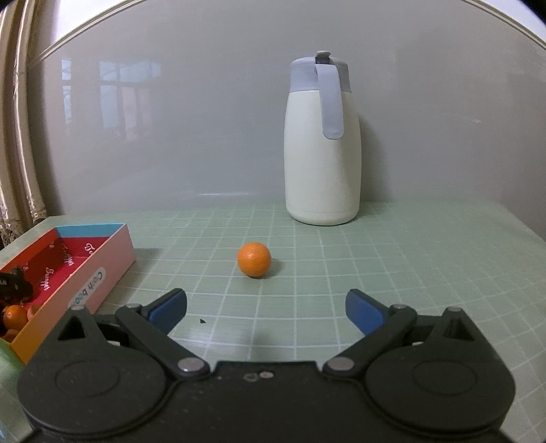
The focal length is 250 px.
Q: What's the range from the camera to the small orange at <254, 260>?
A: Around 10.8 inches
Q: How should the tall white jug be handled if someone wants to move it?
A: Hold it firmly by its handle and keep it upright so that nothing inside spills.
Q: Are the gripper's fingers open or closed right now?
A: The gripper is open, with a wide gap between its two fingers.
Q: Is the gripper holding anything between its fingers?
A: No, there is nothing held between the fingers.
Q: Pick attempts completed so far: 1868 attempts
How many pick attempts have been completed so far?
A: So far, 1868 pick attempts have been completed.
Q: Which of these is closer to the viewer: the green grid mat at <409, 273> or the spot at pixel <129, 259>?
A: The green grid mat at <409, 273>
